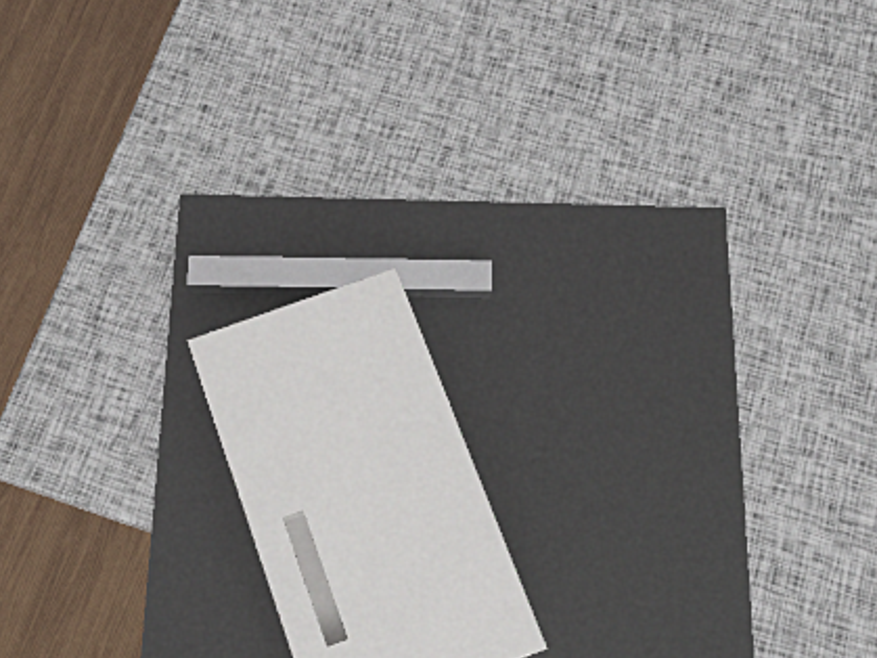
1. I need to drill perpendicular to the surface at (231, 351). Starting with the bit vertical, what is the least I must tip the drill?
0°
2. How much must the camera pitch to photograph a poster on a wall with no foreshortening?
73°
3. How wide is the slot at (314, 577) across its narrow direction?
0.01 meters
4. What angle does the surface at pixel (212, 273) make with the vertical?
88°
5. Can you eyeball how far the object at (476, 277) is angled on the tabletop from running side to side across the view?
0°
